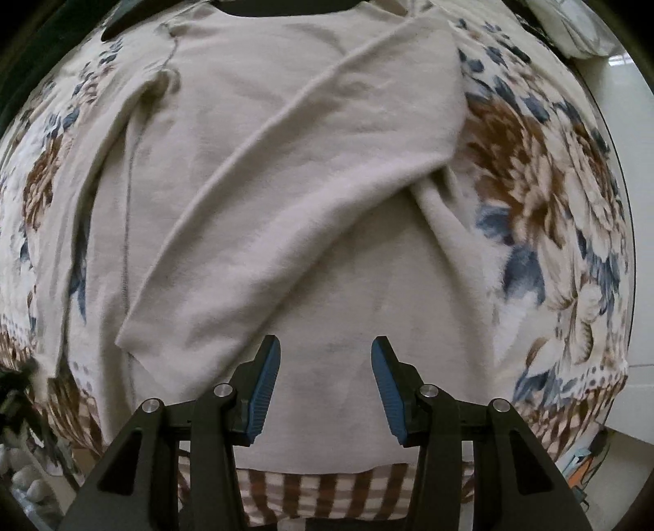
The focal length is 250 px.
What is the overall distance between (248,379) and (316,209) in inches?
3.39

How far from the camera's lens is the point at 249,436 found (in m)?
0.061

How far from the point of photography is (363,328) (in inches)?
5.48

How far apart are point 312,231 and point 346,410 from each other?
0.353ft

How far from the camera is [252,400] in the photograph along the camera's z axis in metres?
0.071

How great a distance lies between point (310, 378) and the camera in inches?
5.40

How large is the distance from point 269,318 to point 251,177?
0.263ft

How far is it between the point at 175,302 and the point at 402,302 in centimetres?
13.5

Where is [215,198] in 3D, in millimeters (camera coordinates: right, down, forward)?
(-61, -43, 128)

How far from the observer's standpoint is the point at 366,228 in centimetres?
13.9

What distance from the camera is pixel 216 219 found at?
0.428 ft

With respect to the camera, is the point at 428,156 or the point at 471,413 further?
the point at 428,156

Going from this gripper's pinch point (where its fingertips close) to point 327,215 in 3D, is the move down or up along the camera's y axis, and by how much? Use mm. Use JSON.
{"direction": "up", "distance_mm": 66}

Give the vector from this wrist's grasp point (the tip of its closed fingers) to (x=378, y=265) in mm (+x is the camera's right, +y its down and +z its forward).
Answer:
(30, -42, 11)

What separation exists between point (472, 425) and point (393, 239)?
0.106 meters

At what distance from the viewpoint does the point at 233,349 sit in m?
0.131

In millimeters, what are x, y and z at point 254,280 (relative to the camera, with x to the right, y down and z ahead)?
(-36, 3, 126)

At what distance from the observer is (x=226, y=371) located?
0.436 ft

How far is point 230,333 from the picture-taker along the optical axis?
130 mm

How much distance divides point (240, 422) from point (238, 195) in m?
0.114

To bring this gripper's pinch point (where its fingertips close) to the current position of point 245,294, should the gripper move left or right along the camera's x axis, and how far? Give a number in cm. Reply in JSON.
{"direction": "left", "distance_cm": 4.2}

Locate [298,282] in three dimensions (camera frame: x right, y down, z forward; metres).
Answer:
(-0.014, 0.004, 0.136)

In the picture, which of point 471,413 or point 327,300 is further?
point 327,300

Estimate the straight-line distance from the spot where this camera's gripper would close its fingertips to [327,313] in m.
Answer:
0.018
